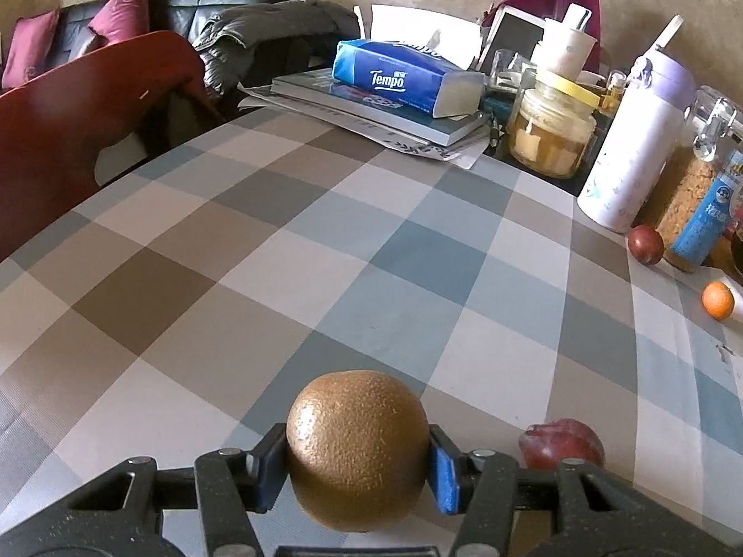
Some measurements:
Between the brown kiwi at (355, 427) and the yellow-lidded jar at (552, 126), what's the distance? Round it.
0.40 m
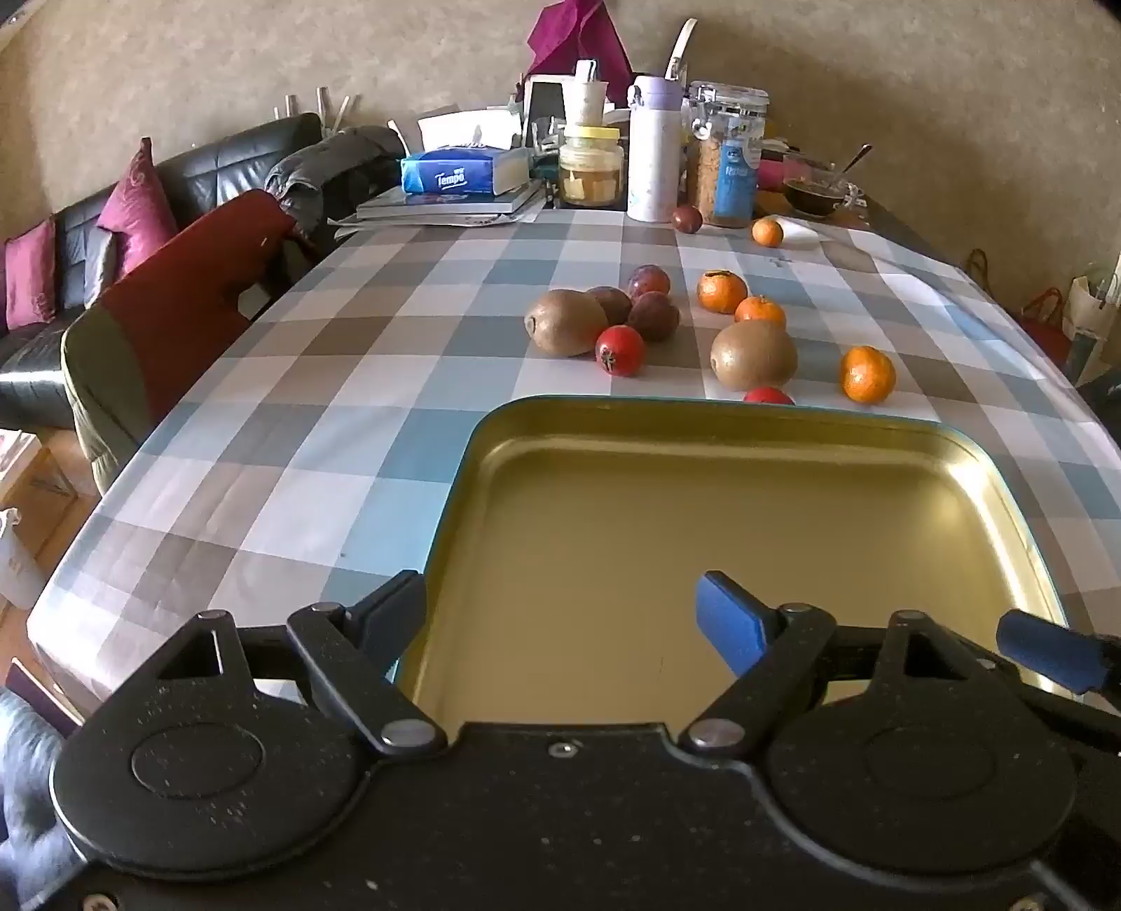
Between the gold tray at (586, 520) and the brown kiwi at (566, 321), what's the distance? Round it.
0.15 m
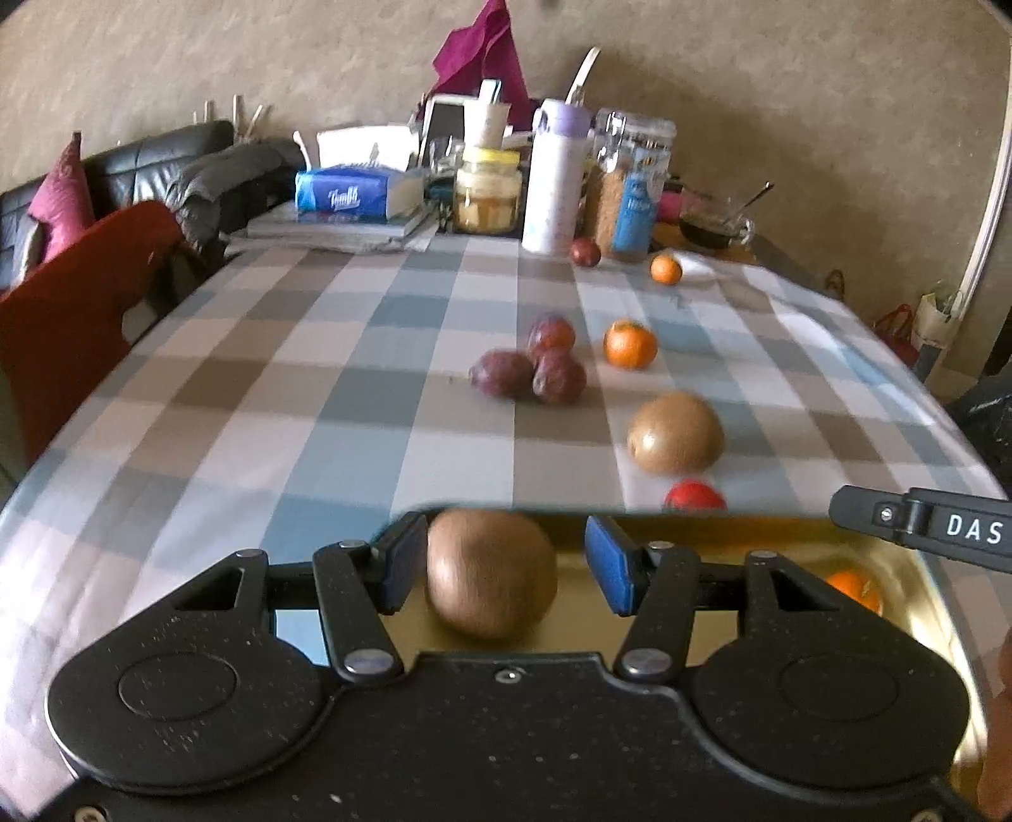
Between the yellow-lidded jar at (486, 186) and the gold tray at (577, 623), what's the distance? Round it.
0.53 m
